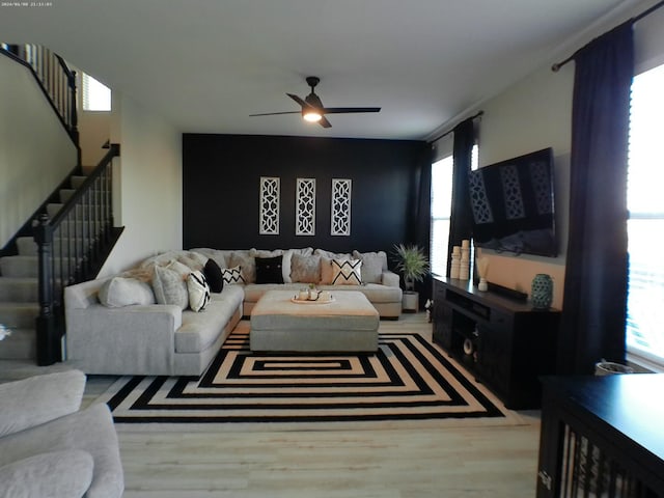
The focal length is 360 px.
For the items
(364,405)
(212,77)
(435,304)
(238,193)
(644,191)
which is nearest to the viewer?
(644,191)

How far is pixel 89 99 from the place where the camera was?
5.87 m

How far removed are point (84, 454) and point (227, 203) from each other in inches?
208

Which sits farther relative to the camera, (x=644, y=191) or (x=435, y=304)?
(x=435, y=304)

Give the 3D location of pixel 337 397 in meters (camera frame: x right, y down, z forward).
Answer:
(0.05, 1.18, 2.87)

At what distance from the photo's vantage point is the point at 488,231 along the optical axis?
3699 millimetres

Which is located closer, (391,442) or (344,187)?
(391,442)

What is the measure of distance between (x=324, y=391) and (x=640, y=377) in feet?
6.80

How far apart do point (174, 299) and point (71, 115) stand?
363 cm

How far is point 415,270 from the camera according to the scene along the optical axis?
18.3 ft

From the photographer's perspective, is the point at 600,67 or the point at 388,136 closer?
the point at 600,67

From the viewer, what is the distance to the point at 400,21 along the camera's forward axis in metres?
2.50

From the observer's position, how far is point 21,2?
2.42 m

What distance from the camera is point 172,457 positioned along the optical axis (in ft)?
6.95

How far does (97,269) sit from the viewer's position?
3707 mm

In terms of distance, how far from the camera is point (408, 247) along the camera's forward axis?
20.8ft

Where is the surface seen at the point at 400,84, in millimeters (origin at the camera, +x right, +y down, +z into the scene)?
(696, -1659, 3668)

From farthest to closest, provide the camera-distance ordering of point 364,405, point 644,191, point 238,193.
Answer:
point 238,193
point 364,405
point 644,191

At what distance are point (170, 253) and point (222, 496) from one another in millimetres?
3683

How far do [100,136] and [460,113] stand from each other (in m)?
5.31

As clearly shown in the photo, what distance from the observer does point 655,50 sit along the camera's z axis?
2178 mm

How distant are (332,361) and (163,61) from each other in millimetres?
3175

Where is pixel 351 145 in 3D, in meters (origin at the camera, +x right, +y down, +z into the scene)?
(0.33, -1.76, 6.21)
